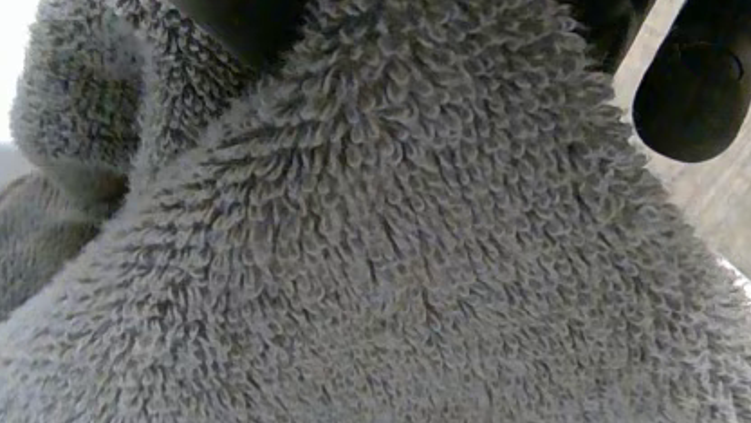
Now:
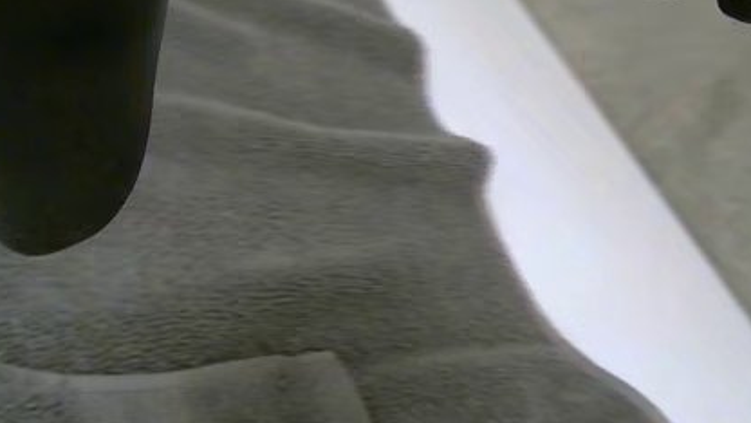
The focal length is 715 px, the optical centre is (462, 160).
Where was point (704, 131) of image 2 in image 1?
out of view
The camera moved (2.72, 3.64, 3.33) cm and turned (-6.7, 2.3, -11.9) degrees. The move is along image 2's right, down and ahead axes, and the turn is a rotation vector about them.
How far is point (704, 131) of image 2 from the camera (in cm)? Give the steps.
In image 1: out of view, so can't triangulate
Depth ≈ 68.3 cm
